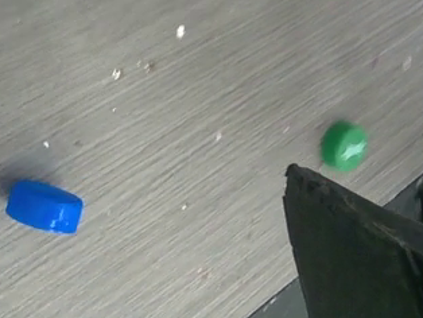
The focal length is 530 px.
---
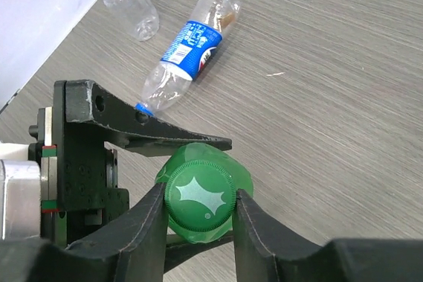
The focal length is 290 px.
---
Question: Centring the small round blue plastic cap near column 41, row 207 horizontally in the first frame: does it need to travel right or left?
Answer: right

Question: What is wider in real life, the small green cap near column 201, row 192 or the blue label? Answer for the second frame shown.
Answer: blue label

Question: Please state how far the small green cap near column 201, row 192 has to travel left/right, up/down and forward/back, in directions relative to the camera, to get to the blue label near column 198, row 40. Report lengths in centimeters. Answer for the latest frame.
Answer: 1.0 to the left; 18.7 up; 29.6 forward

